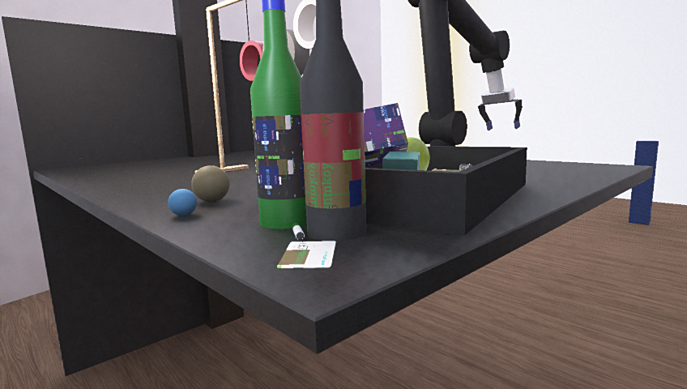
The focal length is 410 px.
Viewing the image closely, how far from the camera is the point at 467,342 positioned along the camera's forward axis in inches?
67.03

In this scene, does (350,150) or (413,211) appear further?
(413,211)

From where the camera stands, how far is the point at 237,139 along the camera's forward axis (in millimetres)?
1942

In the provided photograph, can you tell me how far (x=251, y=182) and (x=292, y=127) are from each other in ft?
1.536

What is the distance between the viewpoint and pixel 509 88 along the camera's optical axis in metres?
1.320

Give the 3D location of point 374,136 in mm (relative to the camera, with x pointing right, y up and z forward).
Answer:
(50, 93, 660)

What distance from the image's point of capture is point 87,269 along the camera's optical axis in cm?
157.4

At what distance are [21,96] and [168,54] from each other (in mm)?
536

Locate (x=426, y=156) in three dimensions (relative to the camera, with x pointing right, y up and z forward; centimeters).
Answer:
(15.5, 7.0, 76.8)

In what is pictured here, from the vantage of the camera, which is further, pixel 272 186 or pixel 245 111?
pixel 245 111

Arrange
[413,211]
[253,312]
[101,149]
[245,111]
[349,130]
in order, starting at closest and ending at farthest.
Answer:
1. [253,312]
2. [349,130]
3. [413,211]
4. [101,149]
5. [245,111]

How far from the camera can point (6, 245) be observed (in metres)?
2.218

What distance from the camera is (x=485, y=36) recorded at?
1188mm

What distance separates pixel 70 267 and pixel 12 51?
768 millimetres

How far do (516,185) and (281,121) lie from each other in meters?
0.457

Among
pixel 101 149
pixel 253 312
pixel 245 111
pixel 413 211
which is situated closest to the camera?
pixel 253 312

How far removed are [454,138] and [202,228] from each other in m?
0.694

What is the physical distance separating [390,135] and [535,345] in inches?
55.64

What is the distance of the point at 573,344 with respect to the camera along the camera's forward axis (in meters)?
1.658

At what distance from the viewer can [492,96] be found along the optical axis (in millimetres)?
1333

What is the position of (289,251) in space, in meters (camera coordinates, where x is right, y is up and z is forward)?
(-0.060, -0.063, 0.456)

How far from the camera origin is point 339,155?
0.473m
